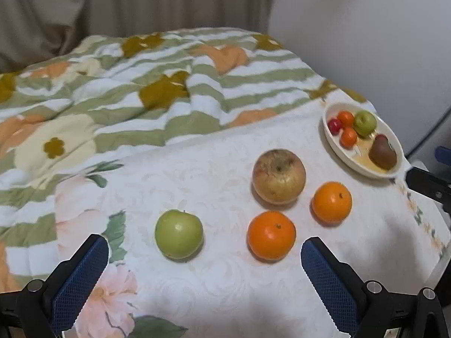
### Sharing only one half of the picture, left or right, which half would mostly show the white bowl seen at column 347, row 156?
right

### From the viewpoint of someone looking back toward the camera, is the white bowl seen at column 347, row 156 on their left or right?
left

